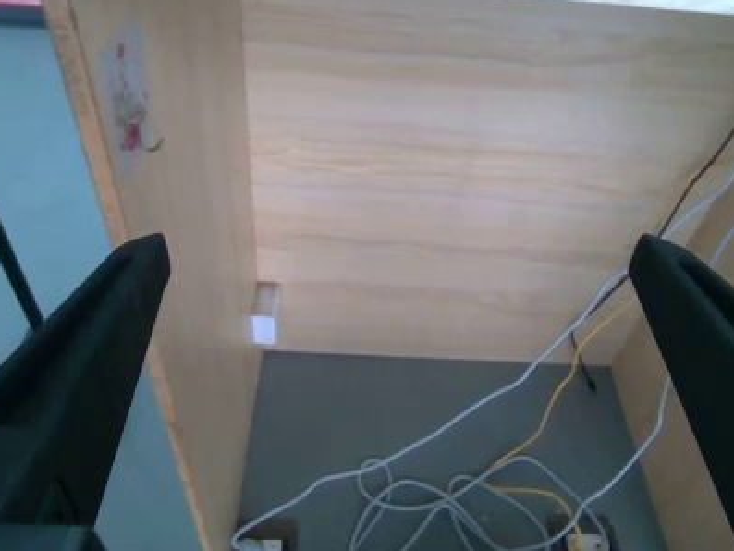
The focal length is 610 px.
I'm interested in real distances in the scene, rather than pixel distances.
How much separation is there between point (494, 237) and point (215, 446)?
55.7cm

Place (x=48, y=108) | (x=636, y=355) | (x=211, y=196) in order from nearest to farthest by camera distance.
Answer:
(x=211, y=196)
(x=636, y=355)
(x=48, y=108)

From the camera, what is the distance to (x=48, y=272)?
4.725 ft

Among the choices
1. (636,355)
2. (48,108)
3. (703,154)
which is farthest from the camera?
(48,108)

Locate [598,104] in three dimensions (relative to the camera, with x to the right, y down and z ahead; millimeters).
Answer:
(321, -236, 891)

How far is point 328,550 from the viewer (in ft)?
3.384

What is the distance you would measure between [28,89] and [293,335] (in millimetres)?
1180

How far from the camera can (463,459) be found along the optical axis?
114.7cm

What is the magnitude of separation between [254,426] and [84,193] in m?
0.821

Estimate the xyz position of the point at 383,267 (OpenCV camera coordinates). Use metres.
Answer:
(0.028, -0.011, 1.108)

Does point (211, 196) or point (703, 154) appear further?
point (703, 154)

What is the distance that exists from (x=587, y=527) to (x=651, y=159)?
0.623 m

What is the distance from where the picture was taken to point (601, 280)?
3.740 feet

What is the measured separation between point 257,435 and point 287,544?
197mm

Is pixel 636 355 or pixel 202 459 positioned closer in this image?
pixel 202 459

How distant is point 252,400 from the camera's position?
1.154 m

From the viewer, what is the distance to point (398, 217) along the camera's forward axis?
1.027m

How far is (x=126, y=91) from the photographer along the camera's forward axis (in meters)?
0.403

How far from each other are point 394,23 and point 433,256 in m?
0.414

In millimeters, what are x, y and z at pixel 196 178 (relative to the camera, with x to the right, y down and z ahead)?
(-164, -92, 610)

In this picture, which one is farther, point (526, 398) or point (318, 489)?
point (526, 398)

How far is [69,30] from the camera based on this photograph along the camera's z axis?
0.328 meters

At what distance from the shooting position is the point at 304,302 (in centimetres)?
116.5
